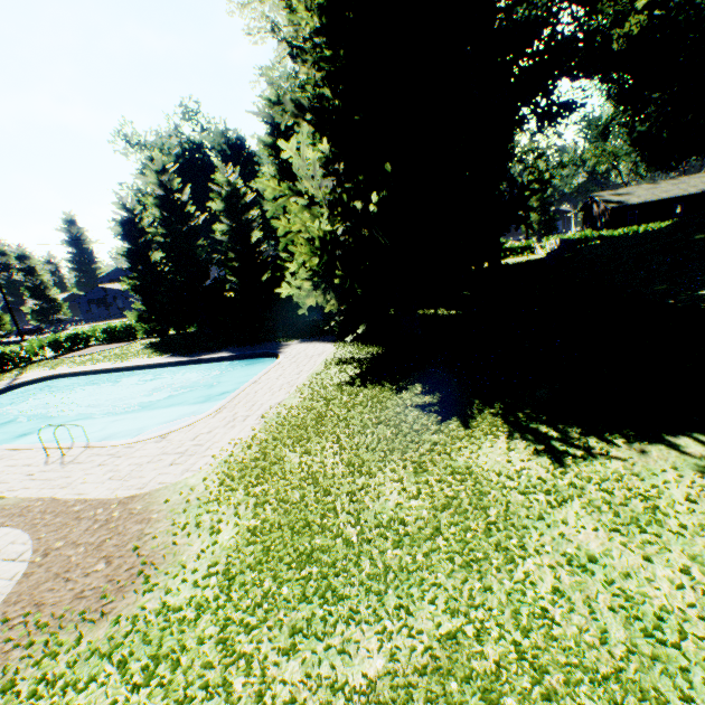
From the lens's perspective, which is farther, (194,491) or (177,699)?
(194,491)

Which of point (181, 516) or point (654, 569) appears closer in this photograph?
point (654, 569)

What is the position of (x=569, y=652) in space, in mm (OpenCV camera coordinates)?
(2348, 3263, 3851)

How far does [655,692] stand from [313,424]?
26.5ft

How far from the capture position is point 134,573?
608 centimetres

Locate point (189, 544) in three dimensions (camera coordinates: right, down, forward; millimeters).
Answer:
(-2952, 3487, 6476)

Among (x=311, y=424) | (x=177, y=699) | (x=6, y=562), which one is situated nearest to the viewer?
(x=177, y=699)

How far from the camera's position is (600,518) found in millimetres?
5465

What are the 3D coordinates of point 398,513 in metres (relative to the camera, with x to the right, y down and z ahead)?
(0.83, 2.88, 6.39)

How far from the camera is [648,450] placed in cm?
685

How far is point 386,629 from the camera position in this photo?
4.38 meters

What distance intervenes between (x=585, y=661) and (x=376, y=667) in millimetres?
2243

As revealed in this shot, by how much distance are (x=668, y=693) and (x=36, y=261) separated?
296ft

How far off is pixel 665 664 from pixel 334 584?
12.5ft

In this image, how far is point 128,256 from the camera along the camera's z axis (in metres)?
29.6

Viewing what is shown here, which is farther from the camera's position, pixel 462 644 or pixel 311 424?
pixel 311 424

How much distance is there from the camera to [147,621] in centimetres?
511

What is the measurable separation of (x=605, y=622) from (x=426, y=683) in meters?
2.19

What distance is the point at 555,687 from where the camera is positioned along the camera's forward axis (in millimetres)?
3551

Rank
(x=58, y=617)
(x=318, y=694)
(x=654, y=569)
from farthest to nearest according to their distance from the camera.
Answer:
1. (x=58, y=617)
2. (x=654, y=569)
3. (x=318, y=694)

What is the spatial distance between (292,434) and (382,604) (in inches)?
224

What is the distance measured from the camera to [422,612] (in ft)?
15.1

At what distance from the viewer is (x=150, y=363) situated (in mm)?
22786
